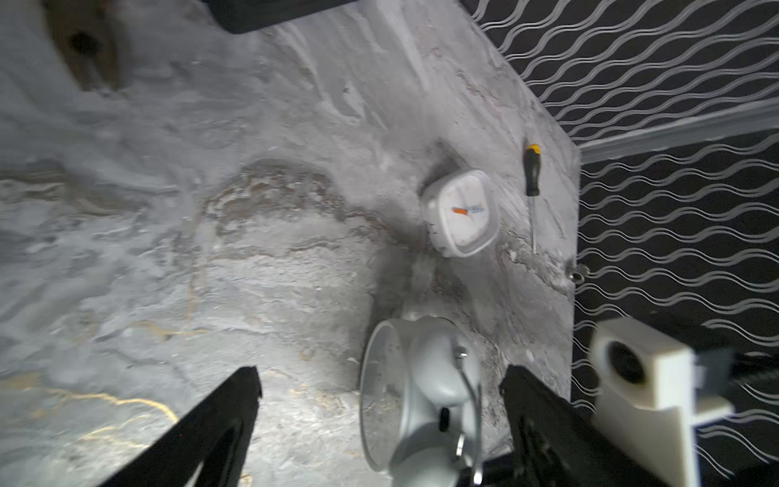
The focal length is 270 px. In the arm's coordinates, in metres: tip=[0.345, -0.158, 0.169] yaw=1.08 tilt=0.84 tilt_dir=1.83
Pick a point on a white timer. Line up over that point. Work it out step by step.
White timer: pixel (461, 214)
Going straight down, the gripper lands at: (258, 309)
Error right in the image ≈ 0.216 m
Error up in the image ≈ 0.085 m
Image right, in the arm's axes = (cos(yaw), sin(yaw)) = (cos(1.08), sin(1.08)) = (0.471, 0.882)
Image up, in the arm's axes = (-sin(yaw), cos(yaw)) = (-0.882, 0.471)
Move = error right · image right + error up · image up = 0.216 · (0.471, 0.882) + 0.085 · (-0.882, 0.471) = (0.027, 0.231) m
Target = tip + move = (0.345, -0.158) + (0.027, 0.231) = (0.372, 0.073) m
Distance to move = √(0.027² + 0.231²) = 0.233 m
Already lined up (within 0.02 m)? 0.233 ≥ 0.02, so no
